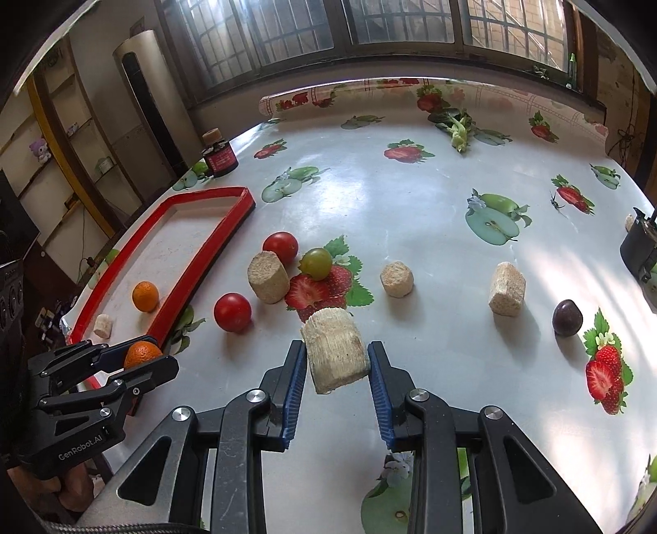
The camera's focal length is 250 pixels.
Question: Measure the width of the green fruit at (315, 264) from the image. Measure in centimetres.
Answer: 2.5 centimetres

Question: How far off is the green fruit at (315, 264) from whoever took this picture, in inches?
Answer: 8.0 inches

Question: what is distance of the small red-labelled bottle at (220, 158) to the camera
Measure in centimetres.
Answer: 39.6 centimetres

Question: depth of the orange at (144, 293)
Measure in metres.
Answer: 0.220 metres

